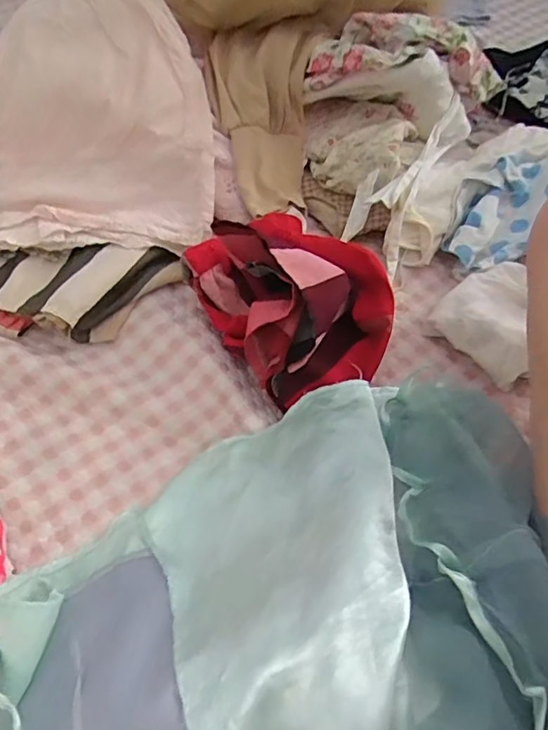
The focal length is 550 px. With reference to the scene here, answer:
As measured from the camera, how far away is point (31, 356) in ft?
1.793

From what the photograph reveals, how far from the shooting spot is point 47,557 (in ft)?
1.515

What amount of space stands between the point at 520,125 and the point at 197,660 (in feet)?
2.477

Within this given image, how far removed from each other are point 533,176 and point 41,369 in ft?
1.978

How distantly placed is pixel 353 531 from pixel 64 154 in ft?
1.688

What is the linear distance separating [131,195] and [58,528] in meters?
0.370

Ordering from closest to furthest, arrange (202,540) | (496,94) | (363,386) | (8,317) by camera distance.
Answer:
1. (202,540)
2. (363,386)
3. (8,317)
4. (496,94)

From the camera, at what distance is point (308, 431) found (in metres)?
0.469

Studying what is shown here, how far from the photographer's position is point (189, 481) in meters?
0.479

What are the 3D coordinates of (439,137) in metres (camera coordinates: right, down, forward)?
(0.211, -0.289, 0.699)

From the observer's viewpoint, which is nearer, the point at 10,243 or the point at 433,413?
the point at 433,413

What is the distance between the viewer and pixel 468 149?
751mm

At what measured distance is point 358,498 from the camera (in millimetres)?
398

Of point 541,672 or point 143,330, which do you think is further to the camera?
point 143,330

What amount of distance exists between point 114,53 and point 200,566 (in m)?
0.546

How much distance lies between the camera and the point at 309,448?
1.493 feet

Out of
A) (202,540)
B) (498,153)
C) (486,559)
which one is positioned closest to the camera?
(486,559)

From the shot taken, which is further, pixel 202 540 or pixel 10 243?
pixel 10 243

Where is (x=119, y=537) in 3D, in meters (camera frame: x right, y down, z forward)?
(-0.129, 0.144, 0.459)

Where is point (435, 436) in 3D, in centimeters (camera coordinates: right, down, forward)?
(15.1, 6.7, 51.5)

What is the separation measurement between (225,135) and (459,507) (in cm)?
48.0

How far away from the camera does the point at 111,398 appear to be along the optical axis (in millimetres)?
531

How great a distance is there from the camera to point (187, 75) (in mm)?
623
